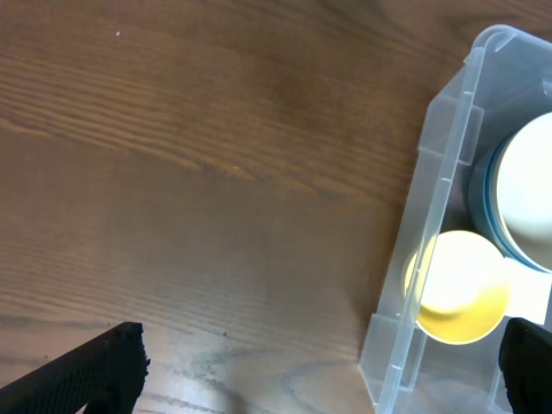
Under 800 mm from my fingertips to the yellow bowl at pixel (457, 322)?
(A) Yes (B) No
=> A
alignment move for the container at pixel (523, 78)?
(A) 219 mm to the right, 23 mm down (B) 219 mm to the left, 23 mm up (C) 219 mm to the right, 23 mm up (D) 219 mm to the left, 23 mm down
=> C
Distance of the container from the lens?
(A) 49 mm (B) 98 mm (C) 194 mm (D) 386 mm
=> D
